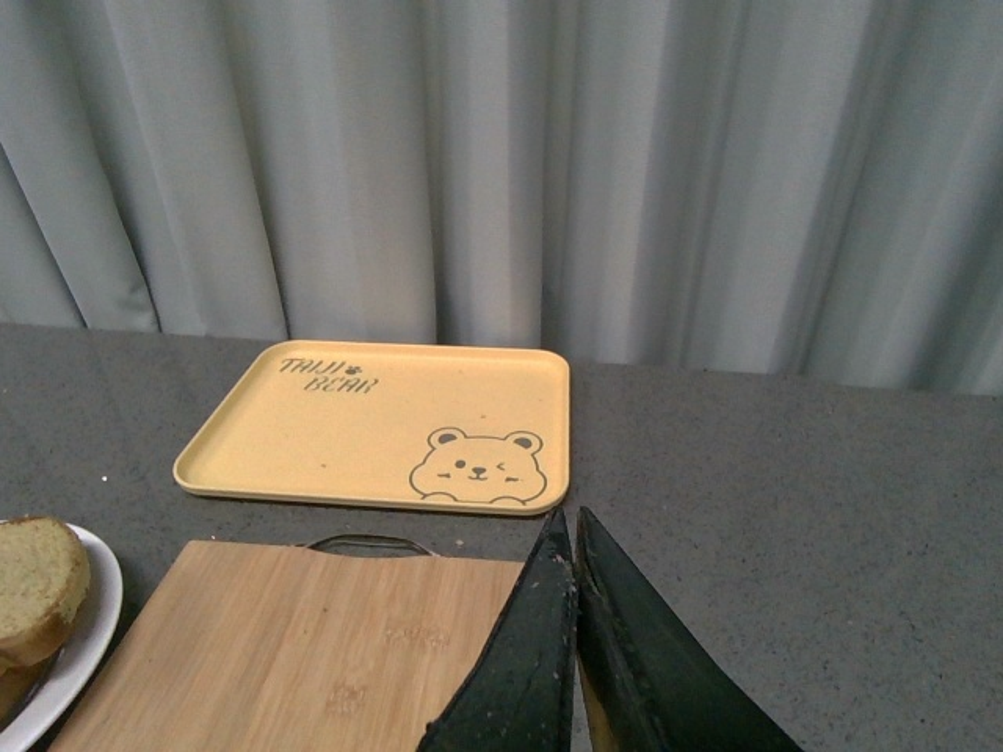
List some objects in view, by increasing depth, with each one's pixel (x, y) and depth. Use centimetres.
- bread slice: [44, 567]; 33.6 cm
- white plate: [99, 614]; 35.2 cm
- wooden cutting board: [240, 646]; 35.4 cm
- gray curtain: [811, 187]; 54.0 cm
- yellow bear tray: [409, 426]; 55.4 cm

